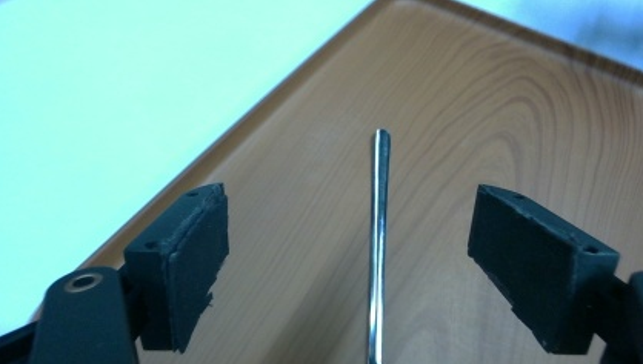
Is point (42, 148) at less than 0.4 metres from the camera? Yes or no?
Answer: Yes
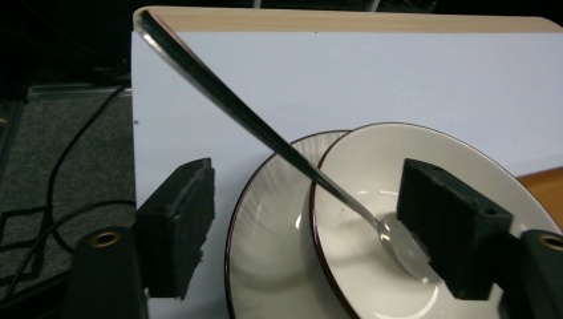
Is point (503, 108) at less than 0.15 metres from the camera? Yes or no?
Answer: No
